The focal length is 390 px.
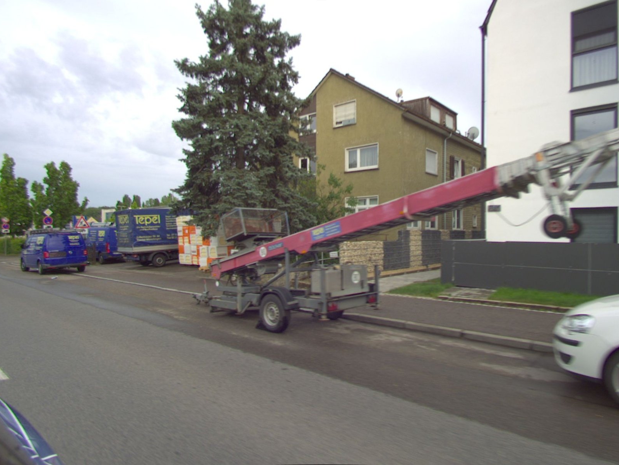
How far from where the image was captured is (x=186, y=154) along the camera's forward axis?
45.1ft

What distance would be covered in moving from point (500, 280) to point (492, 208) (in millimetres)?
24460

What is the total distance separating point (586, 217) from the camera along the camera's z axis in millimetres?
10873

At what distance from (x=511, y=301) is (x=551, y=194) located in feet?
14.4

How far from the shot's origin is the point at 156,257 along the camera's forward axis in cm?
2051

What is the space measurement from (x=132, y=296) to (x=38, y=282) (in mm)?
7124

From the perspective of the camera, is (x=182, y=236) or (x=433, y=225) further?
(x=433, y=225)

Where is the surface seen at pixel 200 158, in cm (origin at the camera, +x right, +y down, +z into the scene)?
(-387, -258, 1399)

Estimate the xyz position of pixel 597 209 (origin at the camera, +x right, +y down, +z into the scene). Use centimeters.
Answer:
(818, -62, 1063)

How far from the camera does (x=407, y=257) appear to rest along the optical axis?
14.8 m

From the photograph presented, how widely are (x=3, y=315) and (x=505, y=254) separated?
436 inches

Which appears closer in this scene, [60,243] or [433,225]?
[60,243]

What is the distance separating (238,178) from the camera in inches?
557

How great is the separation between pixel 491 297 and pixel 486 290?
0.88 metres

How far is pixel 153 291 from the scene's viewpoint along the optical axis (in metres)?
12.7

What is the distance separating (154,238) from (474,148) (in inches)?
855

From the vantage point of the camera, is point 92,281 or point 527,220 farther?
point 92,281

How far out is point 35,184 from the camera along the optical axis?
40.4 m

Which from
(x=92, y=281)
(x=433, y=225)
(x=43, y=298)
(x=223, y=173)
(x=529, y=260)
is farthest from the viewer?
(x=433, y=225)

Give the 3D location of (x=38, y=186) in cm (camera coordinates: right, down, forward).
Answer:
(-2764, -461, 4058)

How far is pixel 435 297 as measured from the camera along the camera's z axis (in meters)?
8.73

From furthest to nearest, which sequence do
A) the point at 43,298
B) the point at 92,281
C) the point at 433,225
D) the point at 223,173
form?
the point at 433,225
the point at 92,281
the point at 223,173
the point at 43,298

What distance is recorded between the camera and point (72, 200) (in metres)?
40.4
